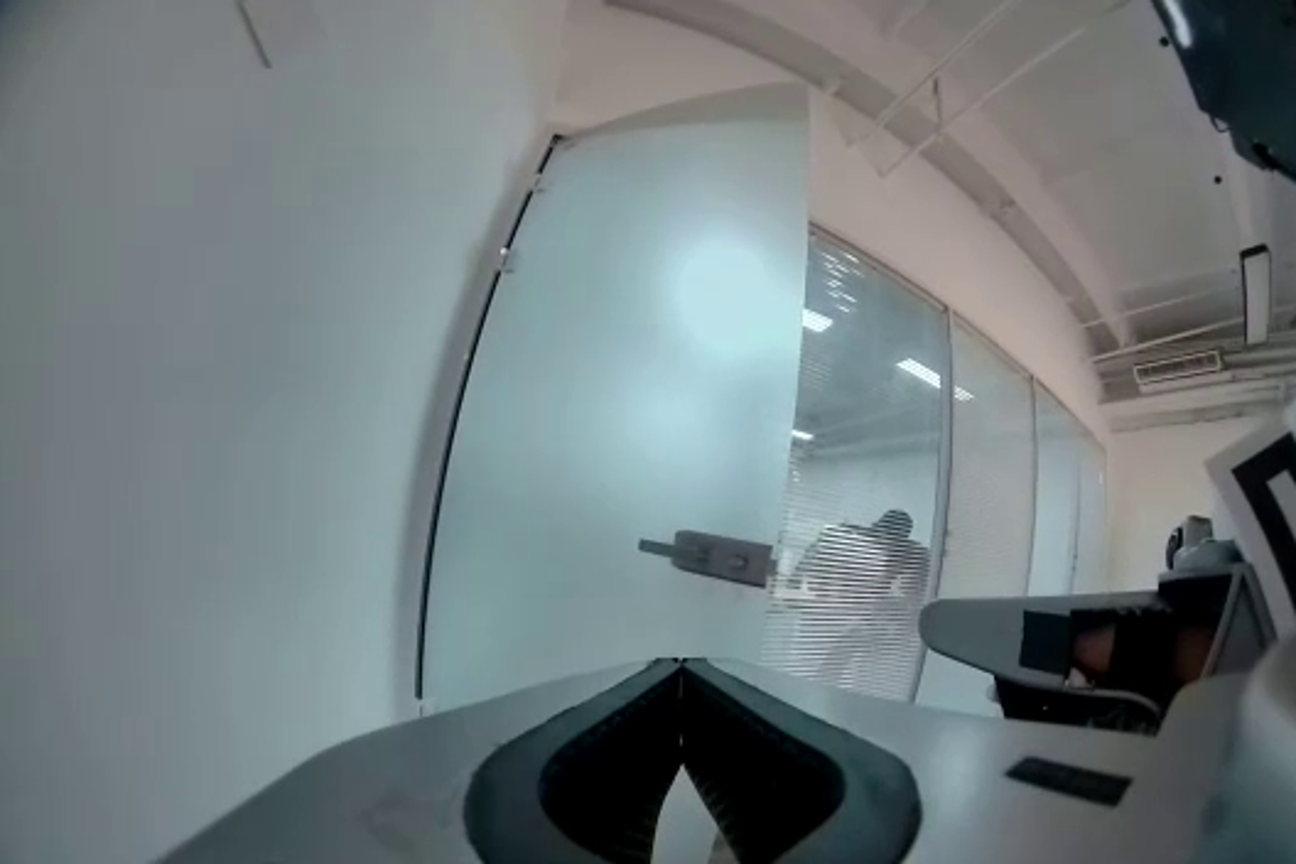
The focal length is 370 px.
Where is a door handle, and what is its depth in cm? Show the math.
Position in the image: (740, 560)
Opposite edges: (645, 540), (769, 567)
Apparent size = sqrt((769 - 645)^2 + (567 - 540)^2) = 127 px
Real size ≈ 23.3 cm
Depth = focal length * real size / apparent size = 370 * 23.3 / 127 = 67.9 cm
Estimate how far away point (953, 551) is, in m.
1.555
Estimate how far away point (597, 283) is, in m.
0.848
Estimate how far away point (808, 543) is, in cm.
130.3
